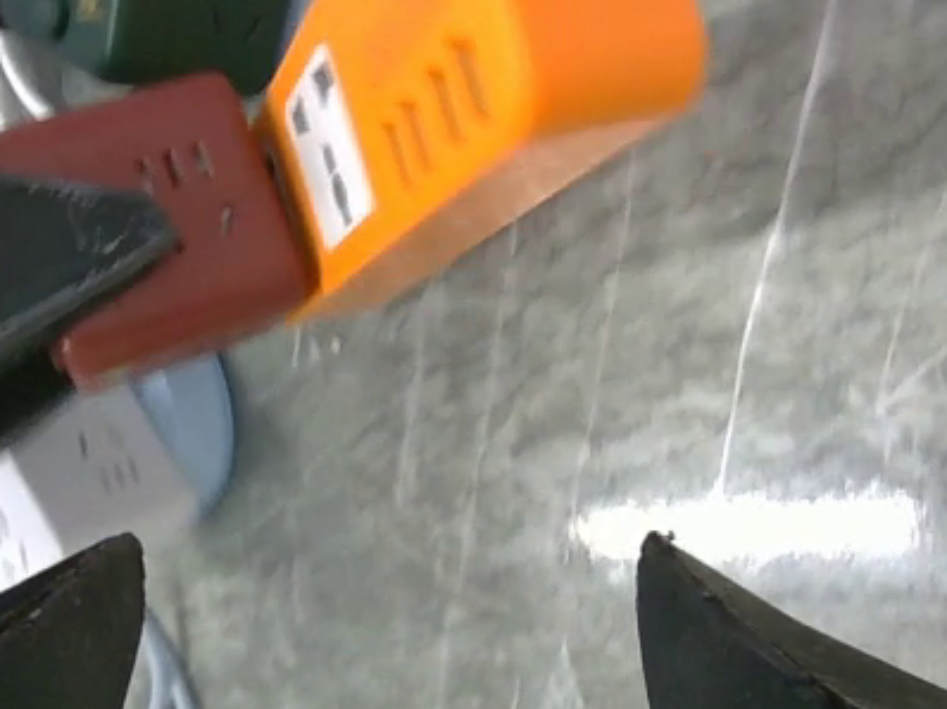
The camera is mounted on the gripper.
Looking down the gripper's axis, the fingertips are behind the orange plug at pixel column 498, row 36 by 4.0 cm.
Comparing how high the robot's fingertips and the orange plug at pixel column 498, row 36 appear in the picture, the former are lower.
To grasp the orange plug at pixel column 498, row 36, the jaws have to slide right.
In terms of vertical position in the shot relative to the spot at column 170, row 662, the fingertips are further up.
